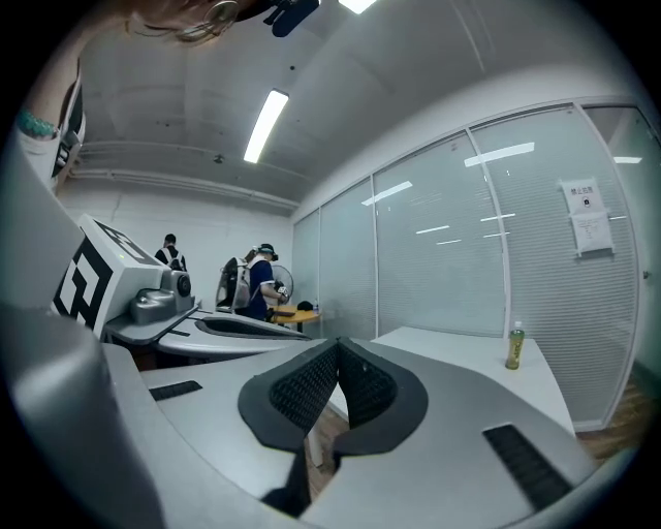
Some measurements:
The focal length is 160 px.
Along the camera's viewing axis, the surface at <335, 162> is 234 cm out.
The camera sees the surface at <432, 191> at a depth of 114 cm.
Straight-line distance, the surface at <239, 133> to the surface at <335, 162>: 176 cm.
